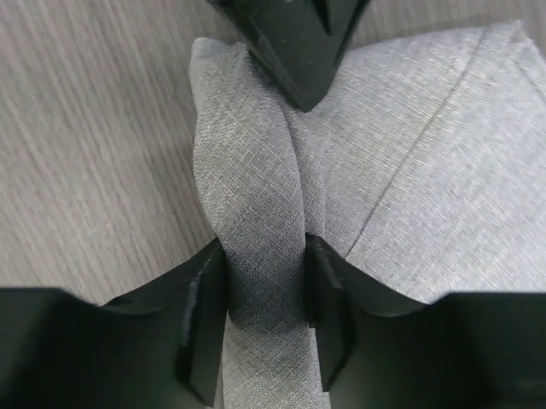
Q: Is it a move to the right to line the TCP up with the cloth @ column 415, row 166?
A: Yep.
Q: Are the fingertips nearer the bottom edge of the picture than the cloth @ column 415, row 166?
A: Yep.
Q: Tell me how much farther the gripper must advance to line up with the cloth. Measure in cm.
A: 4.1 centimetres.
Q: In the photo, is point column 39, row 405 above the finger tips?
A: Nope.
